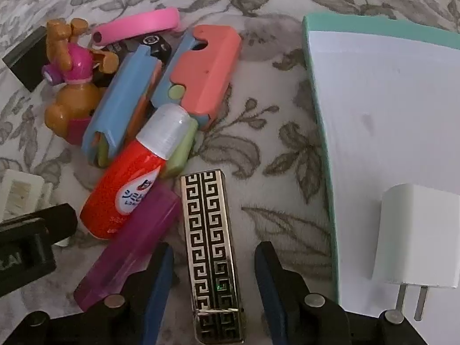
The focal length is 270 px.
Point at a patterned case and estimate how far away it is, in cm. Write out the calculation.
Pixel: (206, 222)
Opposite edges: (187, 260), (232, 255)
Span in the image = √((232 - 187)² + (260 - 255)²) = 45 px
Real span ≈ 1.9 cm
Depth = focal length × real span / span in the image = 270 × 1.9 / 45 = 11.4 cm
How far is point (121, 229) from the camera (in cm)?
13.0
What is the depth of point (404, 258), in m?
0.084
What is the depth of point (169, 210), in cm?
13.0
